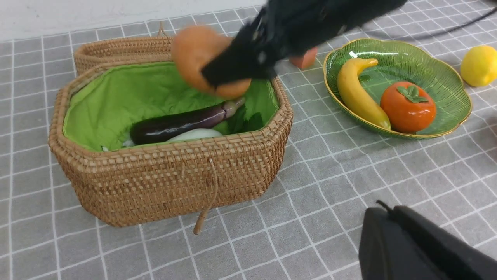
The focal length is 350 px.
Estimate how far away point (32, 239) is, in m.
0.431
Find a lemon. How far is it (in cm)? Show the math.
Location: (479, 65)
Opposite edges: (478, 46), (478, 87)
Apparent size = 87 - 46 = 41 px
True size ≈ 8.0 cm
Distance = focal length · true size / apparent size = 350 · 8.0 / 41 = 68.3 cm
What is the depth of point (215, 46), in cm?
35.3
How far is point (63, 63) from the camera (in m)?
0.658
